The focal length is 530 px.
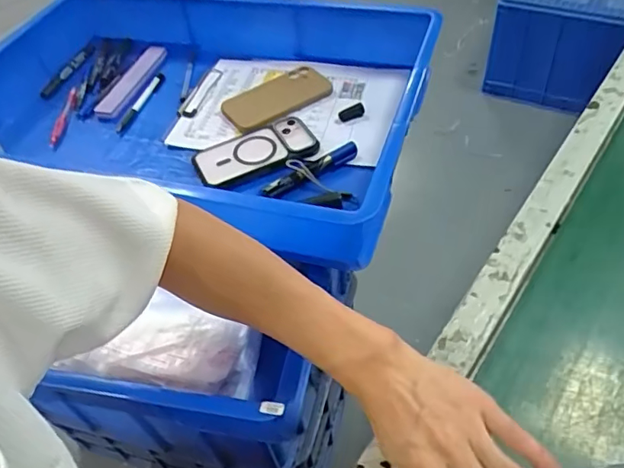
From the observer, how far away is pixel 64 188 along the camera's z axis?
35.0 centimetres

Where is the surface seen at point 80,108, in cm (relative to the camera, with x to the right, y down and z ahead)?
(-33.6, -18.2, 77.3)

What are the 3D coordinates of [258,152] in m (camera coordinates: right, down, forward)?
(-0.068, -0.102, 0.672)

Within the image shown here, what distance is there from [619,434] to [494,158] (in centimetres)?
141.0

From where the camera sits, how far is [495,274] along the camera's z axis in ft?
1.848

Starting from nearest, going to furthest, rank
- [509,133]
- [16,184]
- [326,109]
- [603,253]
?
1. [16,184]
2. [603,253]
3. [326,109]
4. [509,133]

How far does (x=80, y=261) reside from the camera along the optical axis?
1.146 feet

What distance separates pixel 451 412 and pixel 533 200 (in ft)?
1.064

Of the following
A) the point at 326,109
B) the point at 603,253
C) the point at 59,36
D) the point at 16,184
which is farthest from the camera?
the point at 59,36

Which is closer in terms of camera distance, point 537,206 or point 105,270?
point 105,270

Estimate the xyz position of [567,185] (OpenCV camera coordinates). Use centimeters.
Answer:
(30.4, -5.8, 63.5)

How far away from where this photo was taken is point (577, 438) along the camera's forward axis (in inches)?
17.84

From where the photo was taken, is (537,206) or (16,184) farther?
(537,206)

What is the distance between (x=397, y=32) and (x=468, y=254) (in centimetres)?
142.5

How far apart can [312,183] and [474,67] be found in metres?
1.492

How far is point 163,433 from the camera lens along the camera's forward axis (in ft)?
2.621

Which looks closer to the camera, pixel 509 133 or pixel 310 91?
pixel 310 91

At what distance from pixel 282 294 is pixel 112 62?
58.4 cm

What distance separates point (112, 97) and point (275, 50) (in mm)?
252

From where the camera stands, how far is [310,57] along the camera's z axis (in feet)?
2.751

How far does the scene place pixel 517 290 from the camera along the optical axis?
1.826 ft

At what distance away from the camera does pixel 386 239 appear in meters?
2.241

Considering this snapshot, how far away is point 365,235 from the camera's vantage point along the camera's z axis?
517mm
